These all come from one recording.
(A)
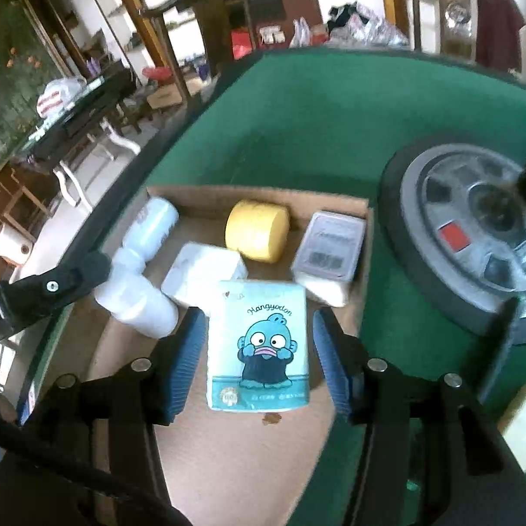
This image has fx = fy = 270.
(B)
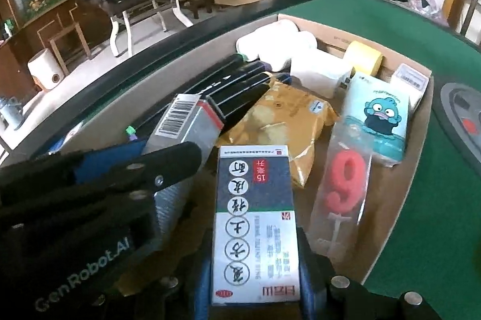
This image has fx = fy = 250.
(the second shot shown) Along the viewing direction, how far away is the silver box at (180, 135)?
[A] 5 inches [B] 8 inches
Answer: A
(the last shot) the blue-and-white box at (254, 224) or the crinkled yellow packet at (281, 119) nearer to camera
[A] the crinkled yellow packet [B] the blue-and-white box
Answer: B
